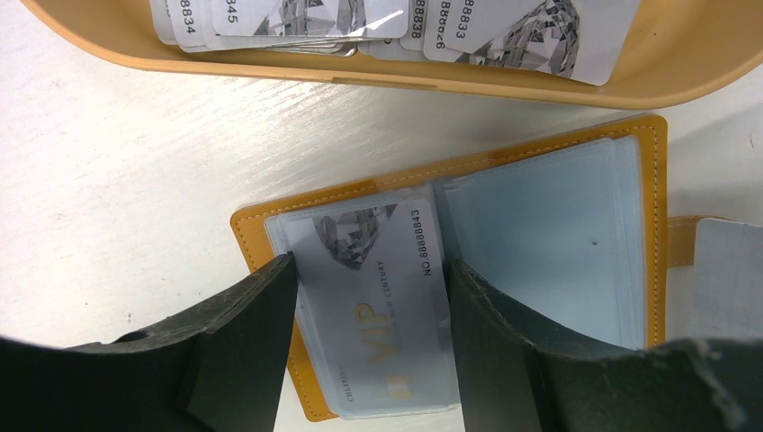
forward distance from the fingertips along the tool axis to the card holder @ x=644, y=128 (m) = 0.029
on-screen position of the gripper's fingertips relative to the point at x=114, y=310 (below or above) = above
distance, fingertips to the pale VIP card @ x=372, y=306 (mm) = 17
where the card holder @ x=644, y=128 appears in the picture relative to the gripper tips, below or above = above
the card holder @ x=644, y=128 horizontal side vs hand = right
